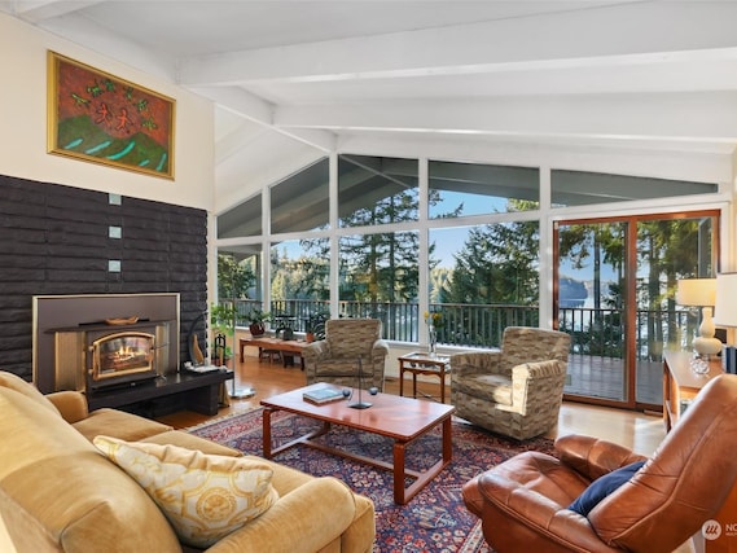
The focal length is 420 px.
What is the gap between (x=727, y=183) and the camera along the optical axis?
145 inches

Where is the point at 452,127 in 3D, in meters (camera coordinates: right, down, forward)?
(0.84, -1.47, 4.09)

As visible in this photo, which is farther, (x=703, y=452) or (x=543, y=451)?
(x=543, y=451)

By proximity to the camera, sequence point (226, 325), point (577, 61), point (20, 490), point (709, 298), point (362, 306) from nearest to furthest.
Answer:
point (20, 490), point (577, 61), point (709, 298), point (226, 325), point (362, 306)

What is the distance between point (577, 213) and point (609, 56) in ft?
7.40

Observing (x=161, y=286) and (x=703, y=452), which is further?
(x=161, y=286)

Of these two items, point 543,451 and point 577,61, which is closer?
point 577,61

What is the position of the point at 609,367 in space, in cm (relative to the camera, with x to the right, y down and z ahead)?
(258, 97, 438)

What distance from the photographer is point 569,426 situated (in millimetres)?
3697

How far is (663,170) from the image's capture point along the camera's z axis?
394cm

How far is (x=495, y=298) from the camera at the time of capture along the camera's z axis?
5.09 m

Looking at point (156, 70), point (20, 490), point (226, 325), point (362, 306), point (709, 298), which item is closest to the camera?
point (20, 490)

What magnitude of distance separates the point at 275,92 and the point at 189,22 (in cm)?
133

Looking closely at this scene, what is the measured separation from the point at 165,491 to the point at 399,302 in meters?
4.80

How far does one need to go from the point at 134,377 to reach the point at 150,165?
2.01m

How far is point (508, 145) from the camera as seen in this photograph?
4.83m

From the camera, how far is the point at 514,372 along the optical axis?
10.7 ft

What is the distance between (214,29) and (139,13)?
1.86 ft

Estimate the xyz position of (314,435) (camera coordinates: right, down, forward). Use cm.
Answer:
(-44, 131, 344)

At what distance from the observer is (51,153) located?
3462 millimetres

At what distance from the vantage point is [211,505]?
1187 mm

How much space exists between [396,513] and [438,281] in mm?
3487

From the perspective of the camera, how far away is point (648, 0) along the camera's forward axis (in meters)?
2.30
